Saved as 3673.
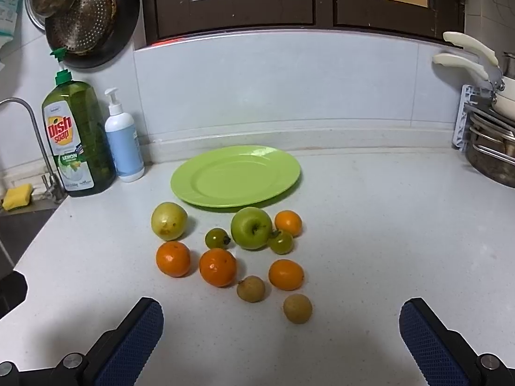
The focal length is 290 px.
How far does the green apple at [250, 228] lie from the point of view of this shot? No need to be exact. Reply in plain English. The camera is 0.32 metres from the green apple at [250, 228].
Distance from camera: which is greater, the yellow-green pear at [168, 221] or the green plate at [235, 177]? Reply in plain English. The green plate is more distant.
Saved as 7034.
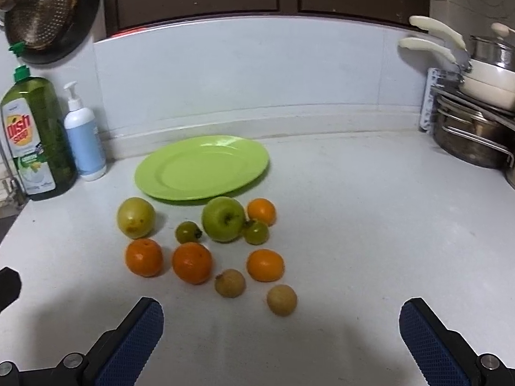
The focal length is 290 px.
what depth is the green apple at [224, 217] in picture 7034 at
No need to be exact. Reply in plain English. Looks like 0.30 metres.
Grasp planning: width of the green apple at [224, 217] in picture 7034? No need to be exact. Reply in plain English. Best guess: 0.05 metres.
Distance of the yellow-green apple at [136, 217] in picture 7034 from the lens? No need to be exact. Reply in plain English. 0.30 metres from the camera.
